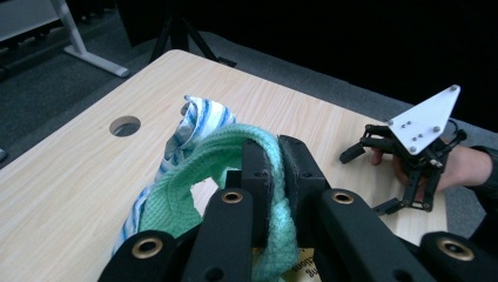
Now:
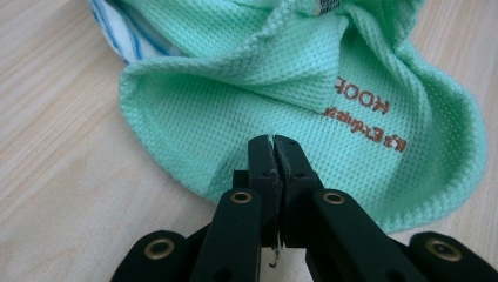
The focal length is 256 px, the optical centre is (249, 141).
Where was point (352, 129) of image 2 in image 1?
out of view
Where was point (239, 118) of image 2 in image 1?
out of view
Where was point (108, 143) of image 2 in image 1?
out of view
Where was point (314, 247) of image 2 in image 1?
on the gripper
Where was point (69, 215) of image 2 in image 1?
out of view
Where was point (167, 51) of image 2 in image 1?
hidden
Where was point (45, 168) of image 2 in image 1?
out of view
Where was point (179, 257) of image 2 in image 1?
on the gripper
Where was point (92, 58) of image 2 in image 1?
hidden
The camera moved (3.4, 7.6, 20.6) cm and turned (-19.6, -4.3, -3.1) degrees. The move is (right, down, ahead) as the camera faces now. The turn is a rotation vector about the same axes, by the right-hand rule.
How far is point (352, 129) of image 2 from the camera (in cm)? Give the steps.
Same point in image 1: out of view, so can't triangulate
Depth: about 10.2 cm
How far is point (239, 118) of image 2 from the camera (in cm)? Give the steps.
Same point in image 1: out of view, so can't triangulate
Depth: about 10.0 cm
